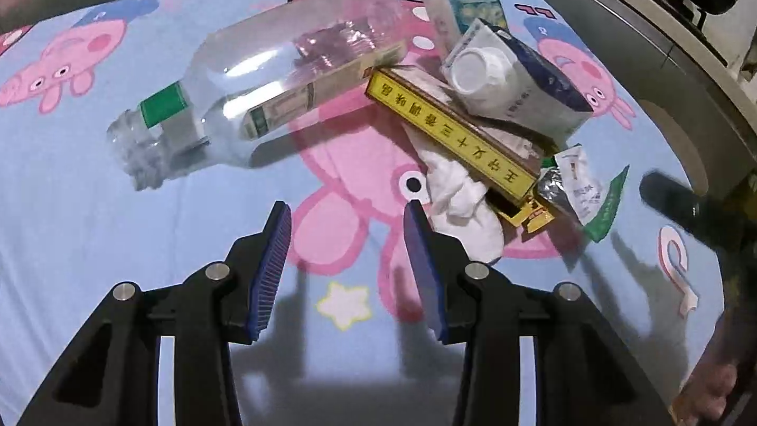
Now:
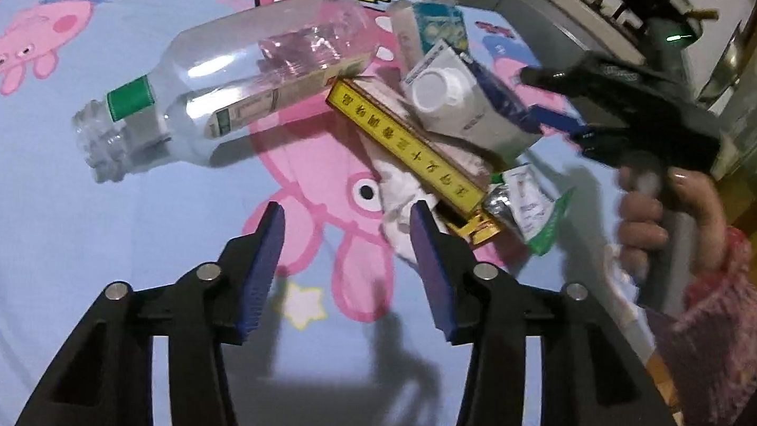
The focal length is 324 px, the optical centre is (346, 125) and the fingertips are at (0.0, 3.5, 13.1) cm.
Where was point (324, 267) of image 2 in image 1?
[370, 265]
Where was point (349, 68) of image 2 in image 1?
[385, 58]
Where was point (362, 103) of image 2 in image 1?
[402, 92]
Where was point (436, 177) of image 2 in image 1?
[483, 164]
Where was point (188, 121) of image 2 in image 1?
[226, 123]
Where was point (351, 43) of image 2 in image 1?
[386, 33]
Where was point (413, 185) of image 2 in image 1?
[461, 174]
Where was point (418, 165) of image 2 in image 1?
[464, 151]
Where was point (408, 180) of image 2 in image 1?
[455, 169]
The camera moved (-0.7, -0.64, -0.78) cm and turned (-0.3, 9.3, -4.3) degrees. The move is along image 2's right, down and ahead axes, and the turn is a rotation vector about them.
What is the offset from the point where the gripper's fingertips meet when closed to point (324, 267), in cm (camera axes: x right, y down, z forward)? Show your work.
Match in image 1: (370, 265)
Lens distortion: too large to triangulate
Estimated depth ~ 17.3 cm
Right of the camera ~ -1.3 cm
Down from the camera ~ 8.2 cm
Offset = (right, down, depth) - fingertips = (-1.3, 8.2, 17.3) - (0.0, 3.5, 13.1) = (-1.3, 4.7, 4.2) cm
Would closing now pinch that exact spot? no
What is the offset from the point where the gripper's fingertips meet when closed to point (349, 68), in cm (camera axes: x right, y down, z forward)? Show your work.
Match in image 1: (385, 58)
Lens distortion: too large to triangulate
Estimated depth ~ 21.8 cm
Right of the camera = (x - centre x) * depth / focal length = (349 - 346) * 21.8 / 324 = 0.2 cm
Down from the camera = (y - centre y) * depth / focal length = (68 - 125) * 21.8 / 324 = -3.8 cm
Offset = (right, down, depth) - fingertips = (0.2, -3.8, 21.8) - (0.0, 3.5, 13.1) = (0.2, -7.3, 8.7) cm
Would closing now pinch that exact spot? no
